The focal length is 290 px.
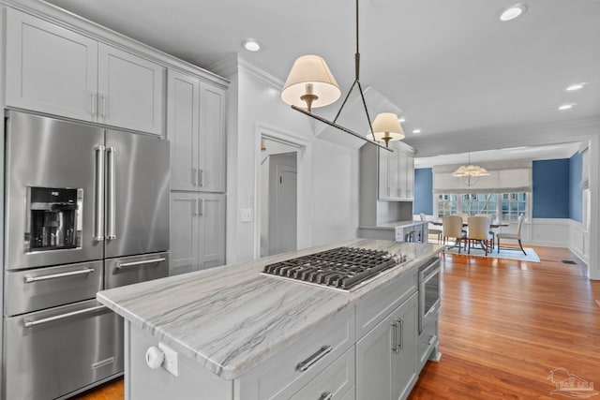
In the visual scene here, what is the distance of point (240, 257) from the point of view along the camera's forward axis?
9.07 feet

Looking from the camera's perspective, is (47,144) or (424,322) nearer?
(47,144)

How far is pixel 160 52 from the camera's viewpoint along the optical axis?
2.28 m

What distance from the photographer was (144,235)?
7.07 feet

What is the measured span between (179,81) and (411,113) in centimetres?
336

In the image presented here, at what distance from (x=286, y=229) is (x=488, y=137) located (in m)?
4.19

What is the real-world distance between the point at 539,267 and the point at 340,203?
14.7ft

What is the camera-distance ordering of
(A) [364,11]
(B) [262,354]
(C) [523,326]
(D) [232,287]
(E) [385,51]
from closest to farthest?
1. (B) [262,354]
2. (D) [232,287]
3. (A) [364,11]
4. (E) [385,51]
5. (C) [523,326]

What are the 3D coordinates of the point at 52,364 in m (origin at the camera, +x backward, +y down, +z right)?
(-1.76, 0.99, -1.48)

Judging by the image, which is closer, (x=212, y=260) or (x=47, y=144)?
(x=47, y=144)

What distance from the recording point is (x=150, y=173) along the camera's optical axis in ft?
7.14

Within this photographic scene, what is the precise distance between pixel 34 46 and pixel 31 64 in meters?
0.11

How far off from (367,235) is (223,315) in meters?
4.14

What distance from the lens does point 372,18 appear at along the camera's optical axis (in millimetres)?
2121

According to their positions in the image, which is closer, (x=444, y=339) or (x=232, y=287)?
(x=232, y=287)

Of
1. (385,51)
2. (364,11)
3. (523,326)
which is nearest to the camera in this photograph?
(364,11)

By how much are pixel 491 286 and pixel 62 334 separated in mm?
5187

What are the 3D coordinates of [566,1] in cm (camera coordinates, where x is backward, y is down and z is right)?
(-198, -134, 179)

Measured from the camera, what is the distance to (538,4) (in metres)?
2.00

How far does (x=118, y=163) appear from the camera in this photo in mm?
2020

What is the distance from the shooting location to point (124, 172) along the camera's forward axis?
6.72 feet

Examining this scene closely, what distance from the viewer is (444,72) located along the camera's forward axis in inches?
121

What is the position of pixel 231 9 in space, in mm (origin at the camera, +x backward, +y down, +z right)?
(-2051, -1325, -480)
